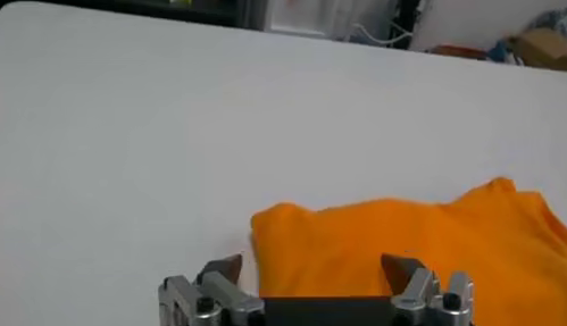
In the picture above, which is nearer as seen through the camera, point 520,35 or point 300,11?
point 300,11

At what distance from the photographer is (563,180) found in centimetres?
41.0

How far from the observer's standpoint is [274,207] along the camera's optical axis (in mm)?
264

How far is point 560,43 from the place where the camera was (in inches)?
80.04

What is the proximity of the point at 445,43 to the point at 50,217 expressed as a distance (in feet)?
7.66

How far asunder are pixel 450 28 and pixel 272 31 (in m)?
1.19

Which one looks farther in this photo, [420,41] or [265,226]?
[420,41]

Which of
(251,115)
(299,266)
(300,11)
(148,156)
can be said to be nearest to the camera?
(299,266)

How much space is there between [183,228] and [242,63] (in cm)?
26.9

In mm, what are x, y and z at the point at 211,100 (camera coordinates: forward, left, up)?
(393, 74, 65)

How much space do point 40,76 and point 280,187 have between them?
0.26m

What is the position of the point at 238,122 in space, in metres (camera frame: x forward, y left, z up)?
(0.371, 0.044, 0.040)

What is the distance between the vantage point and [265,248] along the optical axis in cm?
24.5

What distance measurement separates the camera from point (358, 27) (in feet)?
6.50

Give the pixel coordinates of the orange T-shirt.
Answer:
(455, 257)

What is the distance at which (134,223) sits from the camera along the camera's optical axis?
0.26 m

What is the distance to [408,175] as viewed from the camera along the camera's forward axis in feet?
1.18

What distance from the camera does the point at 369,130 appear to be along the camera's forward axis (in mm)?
408
